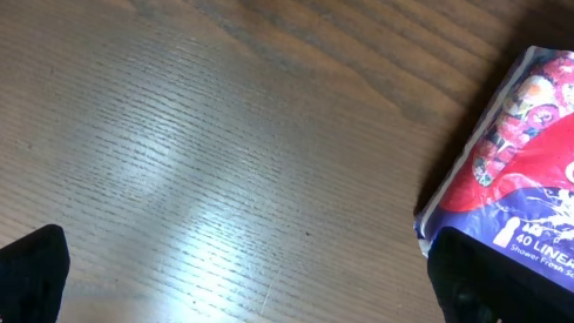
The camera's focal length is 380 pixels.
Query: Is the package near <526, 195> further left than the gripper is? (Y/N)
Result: N.
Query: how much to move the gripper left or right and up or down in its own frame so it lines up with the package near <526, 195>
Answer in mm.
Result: 130 mm right, 38 mm down.
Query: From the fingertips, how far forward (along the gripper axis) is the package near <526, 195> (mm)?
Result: Approx. 68 mm.
